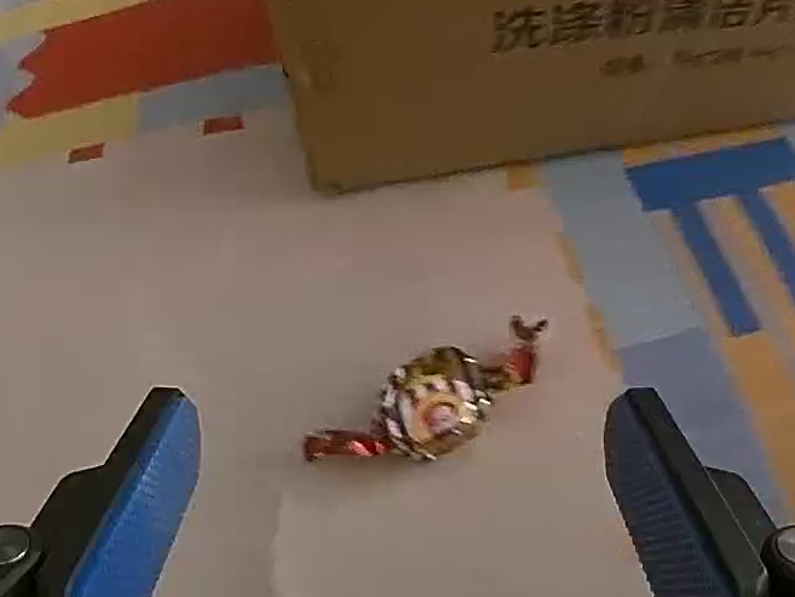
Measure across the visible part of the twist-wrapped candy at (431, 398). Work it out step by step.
Physical size ≈ 2.3 cm
Edge pixels: (408, 362), (461, 445)
Size in pixels = sqrt((461 - 408)^2 + (445 - 362)^2) = 98 px
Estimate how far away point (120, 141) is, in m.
0.244
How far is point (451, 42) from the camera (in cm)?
17.7
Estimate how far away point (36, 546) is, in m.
0.074
